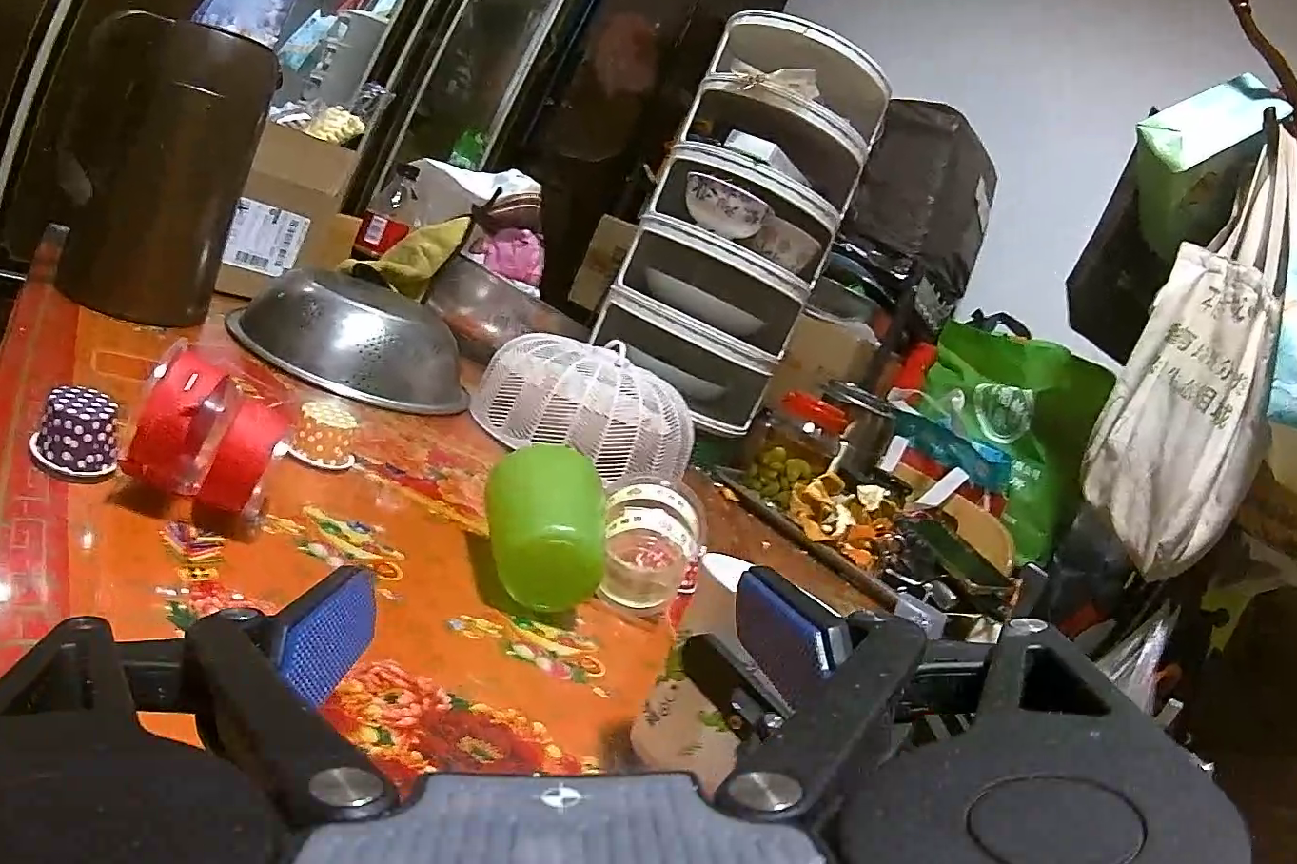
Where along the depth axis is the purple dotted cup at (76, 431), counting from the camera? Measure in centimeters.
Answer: 28.2
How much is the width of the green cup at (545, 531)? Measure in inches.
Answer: 2.5
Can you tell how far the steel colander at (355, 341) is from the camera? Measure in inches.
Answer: 23.7
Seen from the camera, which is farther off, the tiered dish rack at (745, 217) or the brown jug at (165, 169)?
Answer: tiered dish rack
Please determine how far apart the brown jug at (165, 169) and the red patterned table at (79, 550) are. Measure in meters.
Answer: 0.375
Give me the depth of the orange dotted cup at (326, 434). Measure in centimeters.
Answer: 42.4
